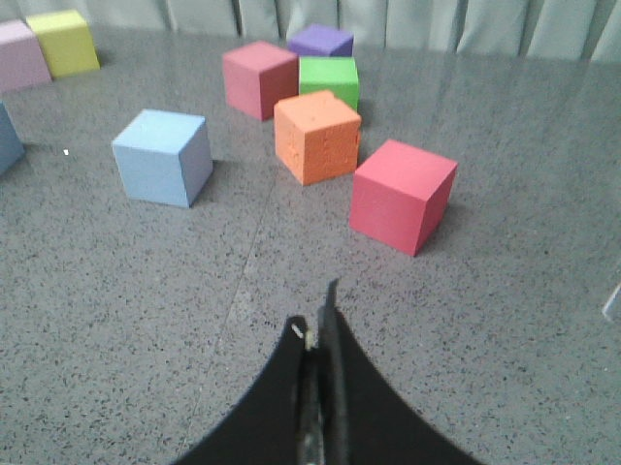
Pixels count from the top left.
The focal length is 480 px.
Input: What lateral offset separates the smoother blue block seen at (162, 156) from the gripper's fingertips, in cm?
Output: 12.4 centimetres left, roughly.
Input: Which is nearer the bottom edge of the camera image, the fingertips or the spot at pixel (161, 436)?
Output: The spot at pixel (161, 436) is closer to the bottom edge than the fingertips.
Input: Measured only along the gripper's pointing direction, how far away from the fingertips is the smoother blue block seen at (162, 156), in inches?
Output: About 11.3 inches.
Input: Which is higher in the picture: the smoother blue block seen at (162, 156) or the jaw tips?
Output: The smoother blue block seen at (162, 156) is higher in the picture.
